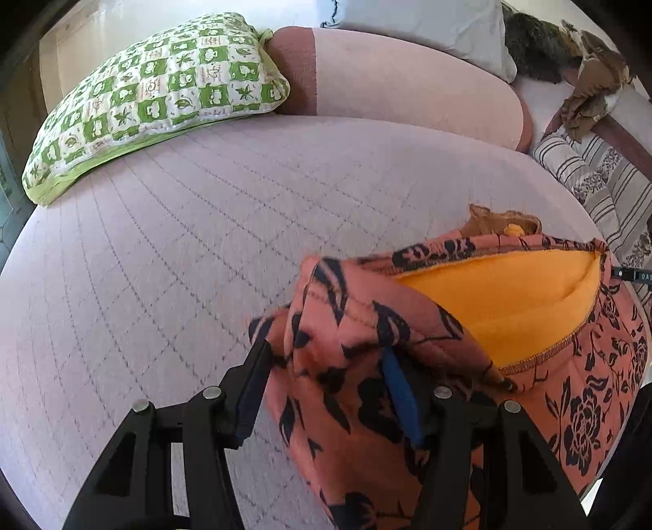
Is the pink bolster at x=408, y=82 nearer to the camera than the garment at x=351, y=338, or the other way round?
Closer: the garment
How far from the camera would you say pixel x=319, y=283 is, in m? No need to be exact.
That's 0.09m.
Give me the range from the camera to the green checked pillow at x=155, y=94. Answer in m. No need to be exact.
Roughly 0.21m.
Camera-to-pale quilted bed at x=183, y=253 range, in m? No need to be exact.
Roughly 0.14m.
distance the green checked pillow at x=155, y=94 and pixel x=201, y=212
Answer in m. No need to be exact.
Approximately 0.24m.
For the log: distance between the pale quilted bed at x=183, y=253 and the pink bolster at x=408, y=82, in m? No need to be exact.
Straight line: 0.52m.
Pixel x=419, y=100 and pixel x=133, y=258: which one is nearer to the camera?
Pixel x=133, y=258 is in front.
